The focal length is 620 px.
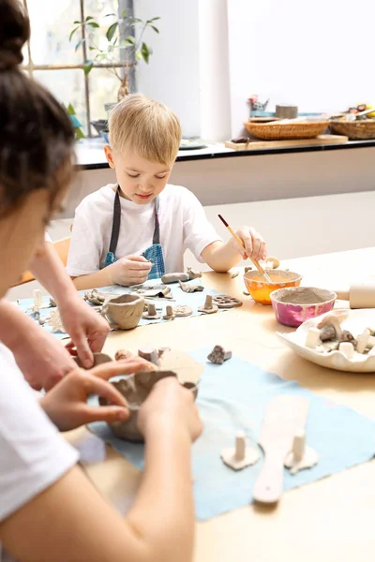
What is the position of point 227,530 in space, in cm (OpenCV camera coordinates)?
(4, 25, 63)

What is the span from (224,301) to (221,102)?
1.88m

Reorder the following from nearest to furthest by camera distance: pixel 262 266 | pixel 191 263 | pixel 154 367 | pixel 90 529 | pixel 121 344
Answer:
pixel 90 529
pixel 154 367
pixel 121 344
pixel 262 266
pixel 191 263

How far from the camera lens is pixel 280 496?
679mm

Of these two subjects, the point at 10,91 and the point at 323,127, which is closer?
the point at 10,91

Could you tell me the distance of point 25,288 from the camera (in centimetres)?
246

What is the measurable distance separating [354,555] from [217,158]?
7.87ft

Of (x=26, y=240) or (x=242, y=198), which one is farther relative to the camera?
(x=242, y=198)

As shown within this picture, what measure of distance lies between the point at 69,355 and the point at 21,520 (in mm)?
437

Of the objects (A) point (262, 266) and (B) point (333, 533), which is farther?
(A) point (262, 266)

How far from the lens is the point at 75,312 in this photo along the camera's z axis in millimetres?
1043

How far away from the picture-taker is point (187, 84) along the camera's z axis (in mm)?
2969

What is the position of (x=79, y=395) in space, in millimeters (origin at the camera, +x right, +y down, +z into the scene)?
(-135, 144, 779)

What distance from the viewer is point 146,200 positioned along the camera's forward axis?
5.92 ft

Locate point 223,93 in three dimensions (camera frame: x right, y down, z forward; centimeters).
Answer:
(17, -91, 300)

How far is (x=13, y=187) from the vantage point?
559mm

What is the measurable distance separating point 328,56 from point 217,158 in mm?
878

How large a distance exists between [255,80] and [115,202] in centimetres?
149

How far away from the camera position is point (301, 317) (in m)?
1.22

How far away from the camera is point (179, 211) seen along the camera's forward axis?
1.98 m

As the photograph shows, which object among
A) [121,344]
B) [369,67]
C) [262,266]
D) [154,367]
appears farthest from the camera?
[369,67]

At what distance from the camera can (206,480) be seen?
0.71 meters

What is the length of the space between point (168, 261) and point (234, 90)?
1357 millimetres
